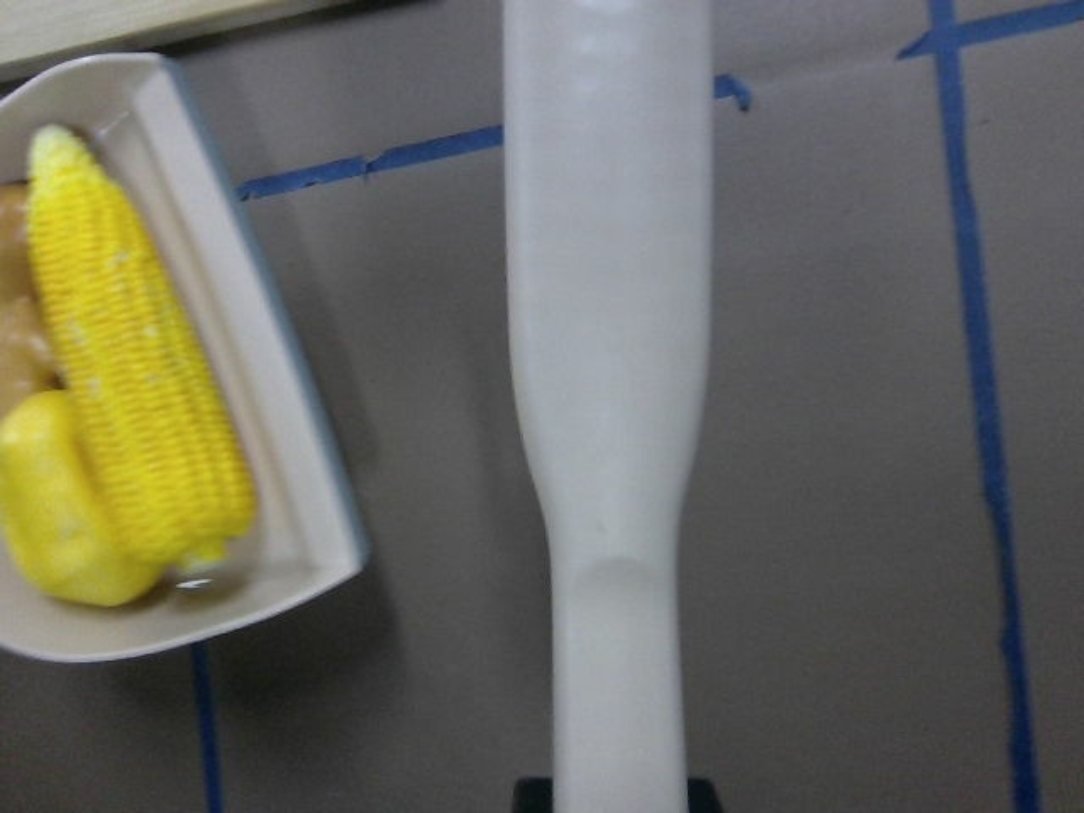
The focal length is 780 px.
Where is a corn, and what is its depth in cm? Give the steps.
Pixel: (156, 432)
Edges: (42, 130), (203, 561)
Span in the image = √((203 - 42)² + (561 - 130)²) = 460 px
Real span ≈ 20.1 cm
Distance = focal length × real span / span in the image = 780 × 20.1 / 460 = 34.1 cm
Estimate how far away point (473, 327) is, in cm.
38.3
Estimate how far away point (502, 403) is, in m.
0.381
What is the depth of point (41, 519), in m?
0.324
